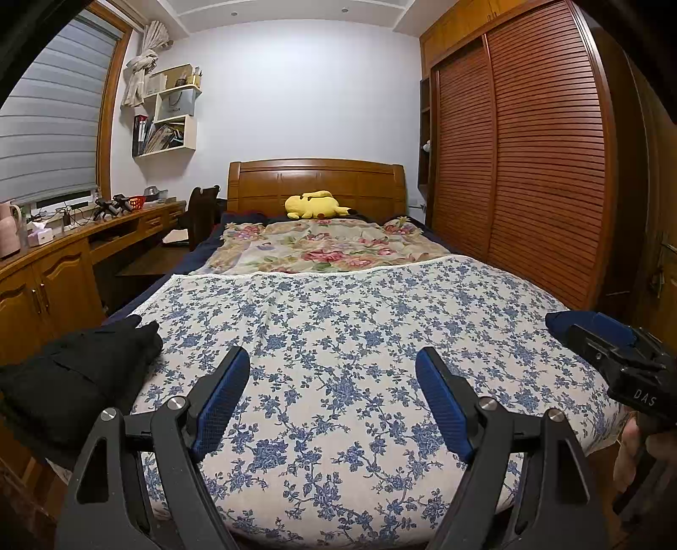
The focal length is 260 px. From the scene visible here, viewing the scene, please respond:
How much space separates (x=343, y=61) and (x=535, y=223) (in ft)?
6.519

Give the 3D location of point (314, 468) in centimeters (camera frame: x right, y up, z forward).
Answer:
(-2.4, -23.2, 27.1)

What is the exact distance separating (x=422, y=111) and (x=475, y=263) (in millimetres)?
1647

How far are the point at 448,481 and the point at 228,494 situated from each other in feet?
0.875

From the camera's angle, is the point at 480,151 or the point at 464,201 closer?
the point at 480,151

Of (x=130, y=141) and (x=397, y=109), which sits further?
(x=397, y=109)

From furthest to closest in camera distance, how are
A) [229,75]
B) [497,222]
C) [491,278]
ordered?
1. [229,75]
2. [497,222]
3. [491,278]

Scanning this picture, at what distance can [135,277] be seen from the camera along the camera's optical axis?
3.644 feet

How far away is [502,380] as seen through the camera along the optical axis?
420 mm

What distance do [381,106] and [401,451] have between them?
2.330 metres

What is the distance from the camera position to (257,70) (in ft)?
5.102

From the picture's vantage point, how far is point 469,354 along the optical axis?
1.673 ft

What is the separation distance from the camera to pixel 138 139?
1380mm

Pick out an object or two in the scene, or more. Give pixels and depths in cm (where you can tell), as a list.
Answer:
- yellow plush toy [315, 206]: 176.9 cm
- rose-patterned blanket [322, 250]: 127.5 cm
- slatted wardrobe [521, 161]: 83.5 cm
- wooden desk [85, 241]
- blue-flowered sheet [339, 322]: 63.7 cm
- black folded garment [81, 372]

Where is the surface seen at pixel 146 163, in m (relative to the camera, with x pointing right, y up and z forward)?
(-1.581, 1.022, 1.608)

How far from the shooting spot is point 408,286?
0.835m

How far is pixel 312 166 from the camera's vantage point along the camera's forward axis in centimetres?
189.3

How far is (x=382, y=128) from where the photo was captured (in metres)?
1.892
